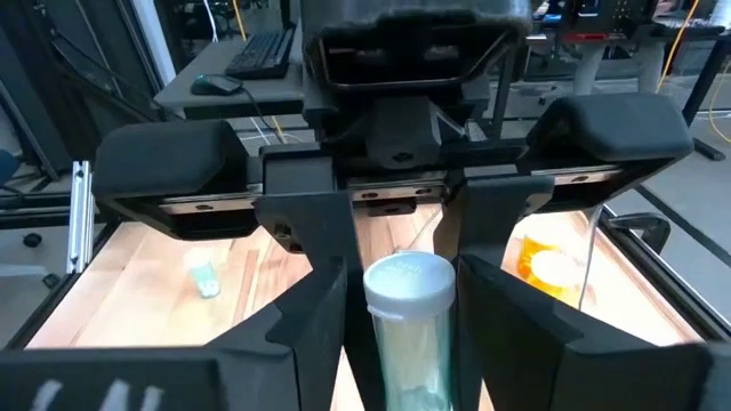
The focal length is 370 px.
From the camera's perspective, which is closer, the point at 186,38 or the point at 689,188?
the point at 689,188

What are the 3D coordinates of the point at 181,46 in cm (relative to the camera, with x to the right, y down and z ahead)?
(-166.7, -137.4, 316.4)

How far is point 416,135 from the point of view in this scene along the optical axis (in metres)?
0.12

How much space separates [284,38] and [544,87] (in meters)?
2.99

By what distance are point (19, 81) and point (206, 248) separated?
2388mm

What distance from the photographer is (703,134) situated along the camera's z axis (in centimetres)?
270.6

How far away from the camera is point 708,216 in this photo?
192.9 cm

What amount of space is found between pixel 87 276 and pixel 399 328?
1.756 ft

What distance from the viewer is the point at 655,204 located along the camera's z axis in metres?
2.01

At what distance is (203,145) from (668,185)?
273.7 centimetres

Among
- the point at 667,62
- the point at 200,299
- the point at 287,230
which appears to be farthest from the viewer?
the point at 667,62

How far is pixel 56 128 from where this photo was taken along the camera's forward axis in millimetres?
475

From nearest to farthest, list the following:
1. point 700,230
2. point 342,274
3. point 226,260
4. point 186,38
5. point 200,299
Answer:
1. point 342,274
2. point 200,299
3. point 226,260
4. point 700,230
5. point 186,38

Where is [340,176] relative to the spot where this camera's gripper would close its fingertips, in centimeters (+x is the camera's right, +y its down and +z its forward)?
(-2.2, -2.8, 1.6)

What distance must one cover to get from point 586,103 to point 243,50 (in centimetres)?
112.4

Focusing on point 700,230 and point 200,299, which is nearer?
point 200,299

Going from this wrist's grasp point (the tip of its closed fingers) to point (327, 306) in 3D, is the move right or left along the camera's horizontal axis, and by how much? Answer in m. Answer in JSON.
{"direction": "left", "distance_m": 0.020}

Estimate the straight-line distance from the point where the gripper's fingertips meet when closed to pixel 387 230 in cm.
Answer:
43.2

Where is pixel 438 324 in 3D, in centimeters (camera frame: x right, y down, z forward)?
(1.7, 3.2, 9.7)

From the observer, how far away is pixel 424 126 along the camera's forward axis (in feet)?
0.38

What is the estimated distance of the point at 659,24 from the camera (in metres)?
1.93

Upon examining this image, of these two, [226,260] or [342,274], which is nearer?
[342,274]

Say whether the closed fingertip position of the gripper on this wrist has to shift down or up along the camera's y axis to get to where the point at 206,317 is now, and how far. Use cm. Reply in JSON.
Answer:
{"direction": "down", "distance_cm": 11.1}

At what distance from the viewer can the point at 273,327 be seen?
63 mm

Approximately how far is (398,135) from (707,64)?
3.37 meters

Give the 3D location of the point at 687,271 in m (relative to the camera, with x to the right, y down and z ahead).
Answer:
(1.381, 0.293, 1.607)

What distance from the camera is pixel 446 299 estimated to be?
0.10m
